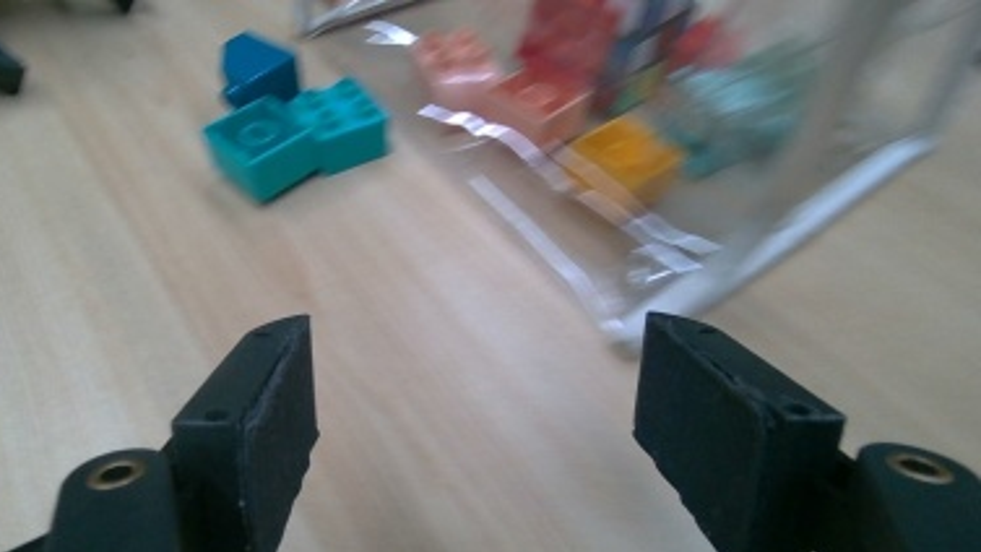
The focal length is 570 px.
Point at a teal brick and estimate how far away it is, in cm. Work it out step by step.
Location: (295, 128)
Edges: (241, 107), (283, 191)
Apparent size = √((283 - 241)² + (191 - 107)²) = 94 px
True size ≈ 3.8 cm
Distance from the camera = focal length × true size / apparent size = 570 × 3.8 / 94 = 23.0 cm
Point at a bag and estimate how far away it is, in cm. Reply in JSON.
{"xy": [683, 196], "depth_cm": 23.5}
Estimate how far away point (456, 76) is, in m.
0.25
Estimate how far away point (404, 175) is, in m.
0.24
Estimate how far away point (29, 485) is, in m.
0.16
